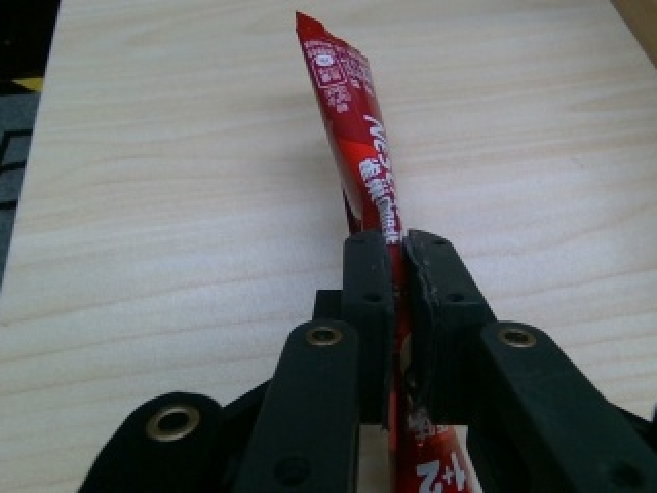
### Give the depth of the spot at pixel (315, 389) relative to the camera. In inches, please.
From the viewpoint of this photo, the spot at pixel (315, 389) is 2.3 inches away.

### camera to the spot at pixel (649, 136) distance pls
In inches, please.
The camera is separated from the spot at pixel (649, 136) by 6.3 inches.

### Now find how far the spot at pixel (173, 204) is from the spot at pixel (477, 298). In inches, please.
The 3D distance between the spot at pixel (477, 298) and the spot at pixel (173, 204) comes to 4.4 inches.

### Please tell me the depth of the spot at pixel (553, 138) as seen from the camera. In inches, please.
The spot at pixel (553, 138) appears at a camera distance of 6.3 inches.

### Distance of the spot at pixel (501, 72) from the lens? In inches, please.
The depth of the spot at pixel (501, 72) is 7.0 inches.

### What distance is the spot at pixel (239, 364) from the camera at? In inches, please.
The depth at the spot at pixel (239, 364) is 5.0 inches.

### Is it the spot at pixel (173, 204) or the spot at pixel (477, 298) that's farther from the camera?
Of the two, the spot at pixel (173, 204) and the spot at pixel (477, 298), the farther is the spot at pixel (173, 204).

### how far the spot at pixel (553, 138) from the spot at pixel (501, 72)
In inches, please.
The distance separating the spot at pixel (553, 138) and the spot at pixel (501, 72) is roughly 1.5 inches.

